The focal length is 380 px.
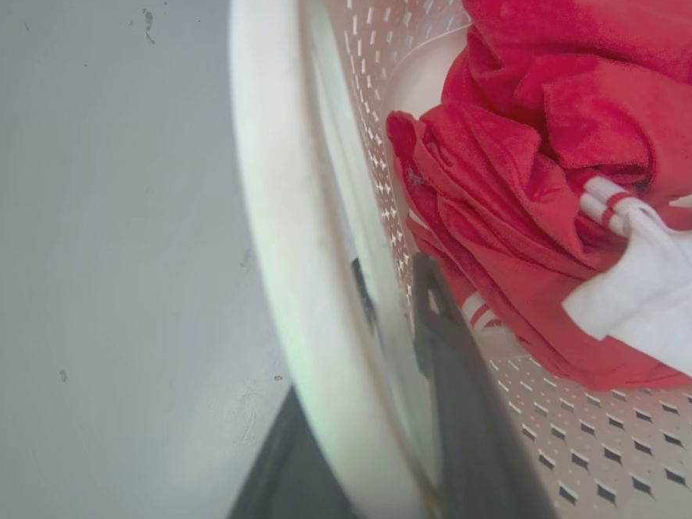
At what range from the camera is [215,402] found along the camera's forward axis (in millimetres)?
462

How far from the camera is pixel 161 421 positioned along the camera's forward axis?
0.47 m

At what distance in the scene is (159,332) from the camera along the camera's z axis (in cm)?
46.7

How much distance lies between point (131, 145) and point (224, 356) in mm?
261

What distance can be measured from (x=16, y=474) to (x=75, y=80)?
0.42 meters

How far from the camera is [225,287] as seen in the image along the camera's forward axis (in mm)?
455

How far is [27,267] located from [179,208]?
19.0 cm

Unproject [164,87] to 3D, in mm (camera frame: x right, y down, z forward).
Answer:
(-203, -195, 453)

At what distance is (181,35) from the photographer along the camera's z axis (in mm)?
447

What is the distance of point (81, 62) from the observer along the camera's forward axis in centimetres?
46.2

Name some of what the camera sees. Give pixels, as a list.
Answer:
- crumpled red-and-white garment (577, 128)
- rounded-rectangular cream plastic laundry basket (647, 456)

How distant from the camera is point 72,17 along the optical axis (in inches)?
18.12

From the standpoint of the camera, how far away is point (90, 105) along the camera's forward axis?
0.46 meters

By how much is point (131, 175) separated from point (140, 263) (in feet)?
0.33

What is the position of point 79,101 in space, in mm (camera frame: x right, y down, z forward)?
(-302, -180, 465)
